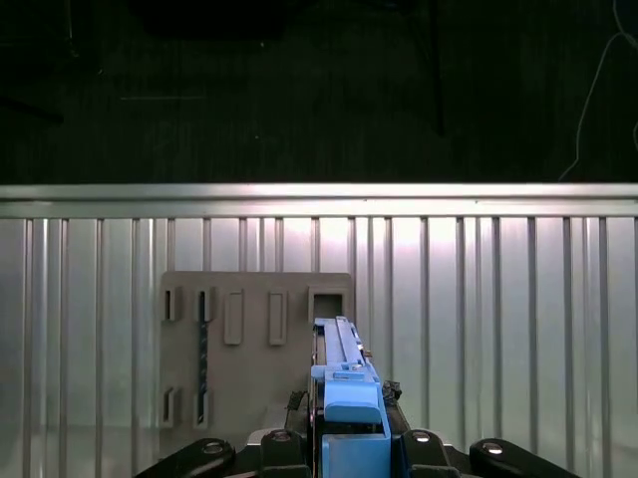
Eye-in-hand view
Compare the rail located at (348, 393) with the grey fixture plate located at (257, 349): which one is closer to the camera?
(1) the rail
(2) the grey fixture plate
1
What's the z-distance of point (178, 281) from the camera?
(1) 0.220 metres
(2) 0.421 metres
2
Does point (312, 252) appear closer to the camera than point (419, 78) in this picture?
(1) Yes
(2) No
1
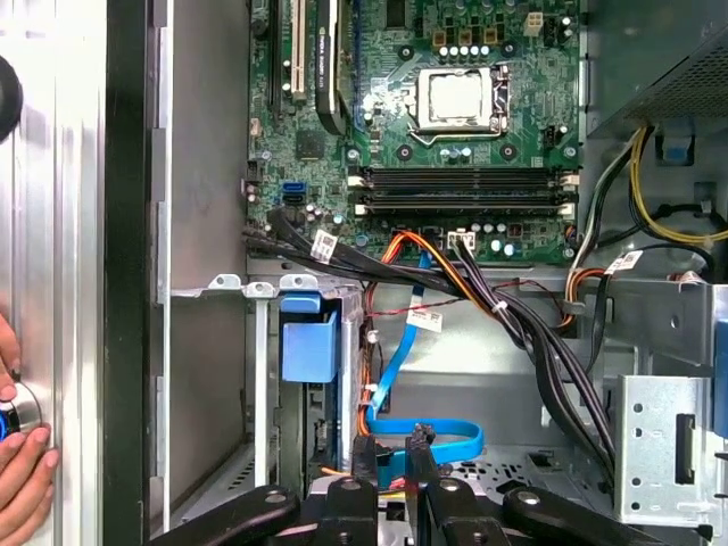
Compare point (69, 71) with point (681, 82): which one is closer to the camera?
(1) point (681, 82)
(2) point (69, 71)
1
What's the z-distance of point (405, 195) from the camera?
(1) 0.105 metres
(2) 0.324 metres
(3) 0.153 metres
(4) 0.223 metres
2
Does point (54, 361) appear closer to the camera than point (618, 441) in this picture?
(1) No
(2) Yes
1
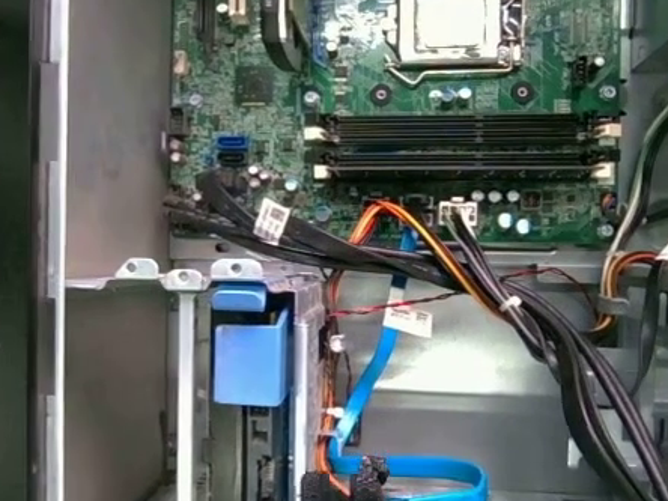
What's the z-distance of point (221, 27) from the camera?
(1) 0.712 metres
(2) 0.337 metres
2
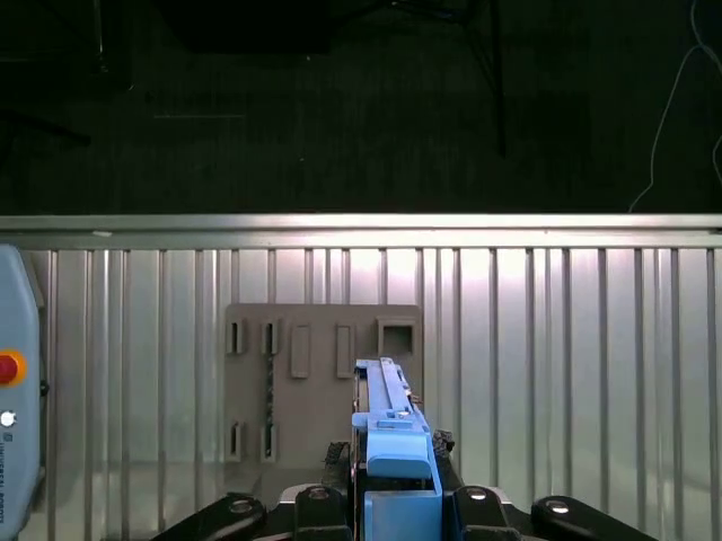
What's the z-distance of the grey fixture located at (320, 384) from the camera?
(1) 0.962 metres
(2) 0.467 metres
2
